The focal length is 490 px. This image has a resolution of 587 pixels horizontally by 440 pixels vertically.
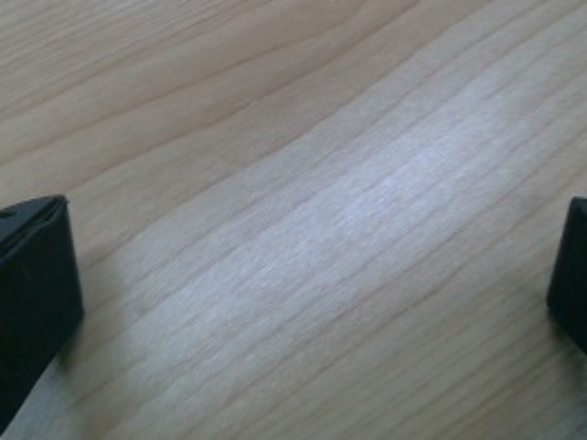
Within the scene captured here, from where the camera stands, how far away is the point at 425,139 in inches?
4.45

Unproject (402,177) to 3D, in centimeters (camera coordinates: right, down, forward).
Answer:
(2.4, -0.9, 10.9)

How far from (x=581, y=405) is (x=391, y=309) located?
0.039 meters

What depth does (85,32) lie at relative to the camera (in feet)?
0.403

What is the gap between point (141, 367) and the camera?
0.092 meters

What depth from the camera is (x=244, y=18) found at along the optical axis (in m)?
0.126

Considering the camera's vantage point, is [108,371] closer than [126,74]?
Yes

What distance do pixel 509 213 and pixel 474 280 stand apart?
0.018 metres

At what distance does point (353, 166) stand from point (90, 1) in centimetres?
8.3

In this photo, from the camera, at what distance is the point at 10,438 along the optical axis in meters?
0.087

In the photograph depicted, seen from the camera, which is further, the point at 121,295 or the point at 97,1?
the point at 97,1

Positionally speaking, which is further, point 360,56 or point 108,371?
point 360,56

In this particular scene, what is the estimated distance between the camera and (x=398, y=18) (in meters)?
0.127

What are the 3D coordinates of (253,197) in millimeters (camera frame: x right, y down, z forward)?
(-9, -5, 106)

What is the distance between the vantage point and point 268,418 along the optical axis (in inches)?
3.50

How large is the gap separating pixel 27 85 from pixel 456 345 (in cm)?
11.4

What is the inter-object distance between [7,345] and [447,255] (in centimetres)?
8.1

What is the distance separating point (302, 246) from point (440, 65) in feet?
0.195

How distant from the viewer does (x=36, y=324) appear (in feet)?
0.237

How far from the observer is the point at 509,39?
126 mm

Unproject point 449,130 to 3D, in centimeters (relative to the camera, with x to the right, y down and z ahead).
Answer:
(3.7, -2.1, 11.4)
